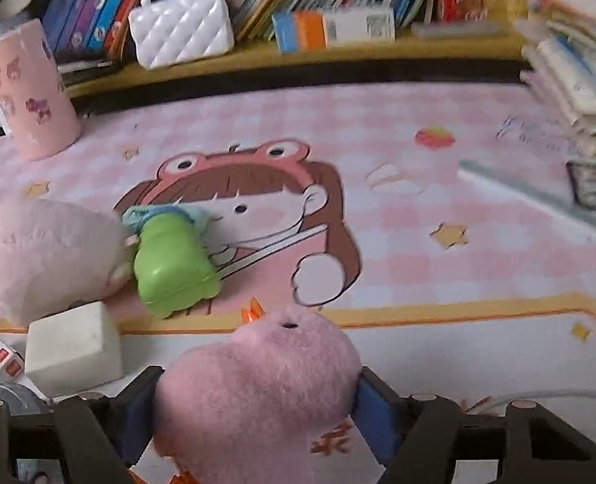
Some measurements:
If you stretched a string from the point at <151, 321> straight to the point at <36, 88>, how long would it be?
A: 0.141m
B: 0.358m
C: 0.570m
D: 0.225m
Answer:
B
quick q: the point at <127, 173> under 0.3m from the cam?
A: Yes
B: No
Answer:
B
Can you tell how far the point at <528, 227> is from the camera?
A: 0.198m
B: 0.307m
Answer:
B
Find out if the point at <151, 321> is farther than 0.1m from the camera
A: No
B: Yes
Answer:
B
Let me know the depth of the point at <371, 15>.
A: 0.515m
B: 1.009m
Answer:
A
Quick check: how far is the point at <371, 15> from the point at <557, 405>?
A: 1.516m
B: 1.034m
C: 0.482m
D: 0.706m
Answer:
C
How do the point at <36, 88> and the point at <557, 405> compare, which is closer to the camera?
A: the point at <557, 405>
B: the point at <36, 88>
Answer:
A
